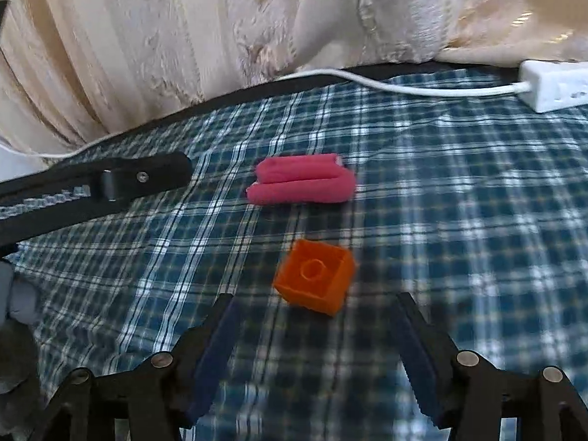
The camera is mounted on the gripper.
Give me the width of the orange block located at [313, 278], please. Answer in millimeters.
Approx. 37 millimeters.

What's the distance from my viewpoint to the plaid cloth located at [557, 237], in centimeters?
Approx. 14.6 centimeters.

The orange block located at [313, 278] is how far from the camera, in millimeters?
Approx. 153 millimeters.

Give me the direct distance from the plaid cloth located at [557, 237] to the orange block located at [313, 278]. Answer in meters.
Approx. 0.150 meters.

